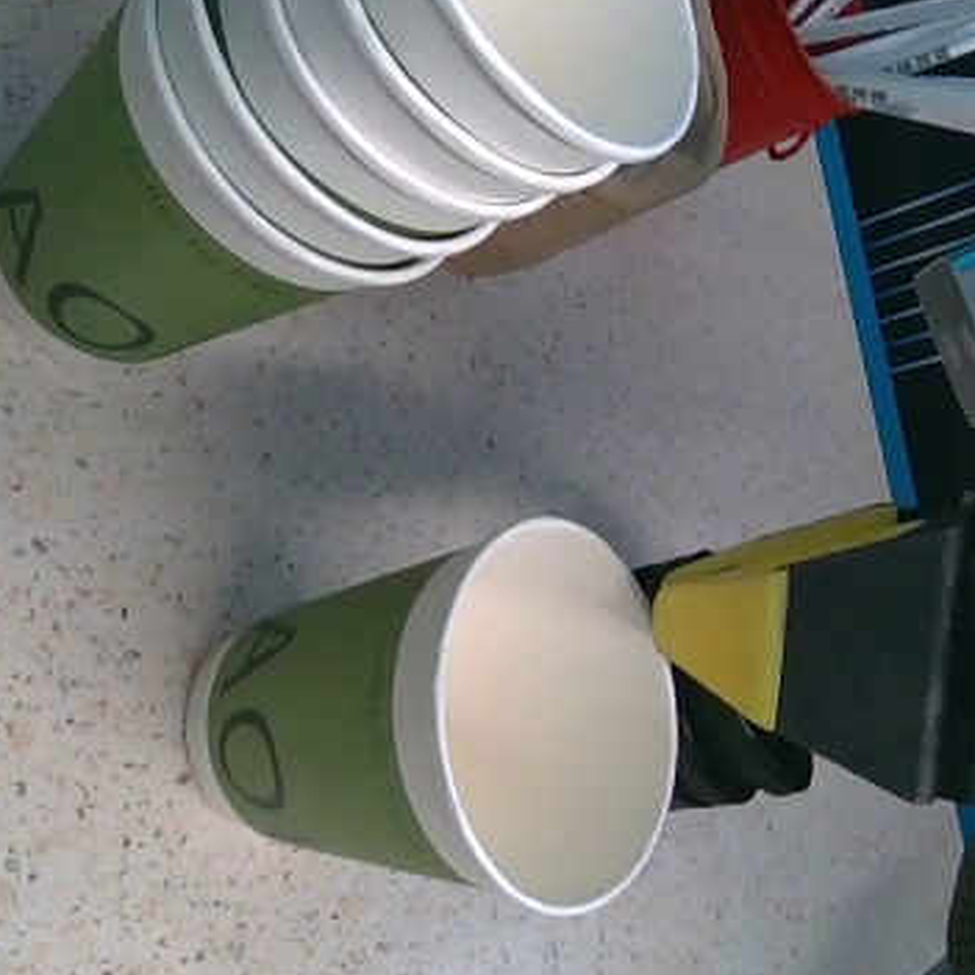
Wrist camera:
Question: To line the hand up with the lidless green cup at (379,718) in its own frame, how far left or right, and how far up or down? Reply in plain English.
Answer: In gripper coordinates, pointing the fingers straight at the lidless green cup at (379,718) calls for a shift of 1.4cm left and 7.1cm down.

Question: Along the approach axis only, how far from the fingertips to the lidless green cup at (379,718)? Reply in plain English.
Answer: The forward offset of the lidless green cup at (379,718) from the gripper's fingertips along the tool axis is 11.2cm.

